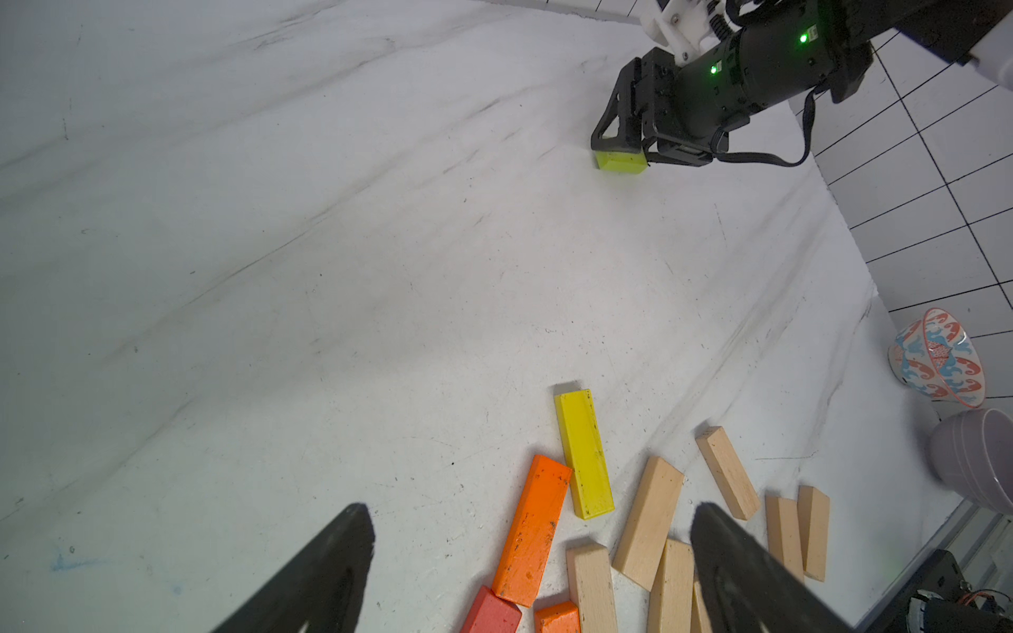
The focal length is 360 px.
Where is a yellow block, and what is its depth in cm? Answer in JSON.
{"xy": [575, 407], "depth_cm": 28.9}
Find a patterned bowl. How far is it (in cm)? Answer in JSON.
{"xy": [934, 357], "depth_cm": 44.2}
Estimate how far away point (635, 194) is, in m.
0.398
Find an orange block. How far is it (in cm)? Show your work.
Position in the image: (540, 506)
Opposite edges: (512, 524), (553, 537)
Apparent size = √((553 − 512)² + (537 − 524)²) = 43 px
Real size ≈ 3.2 cm
Depth = focal length × real size / apparent size = 360 × 3.2 / 43 = 26.8 cm
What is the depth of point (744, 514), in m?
0.322
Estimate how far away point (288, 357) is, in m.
0.238
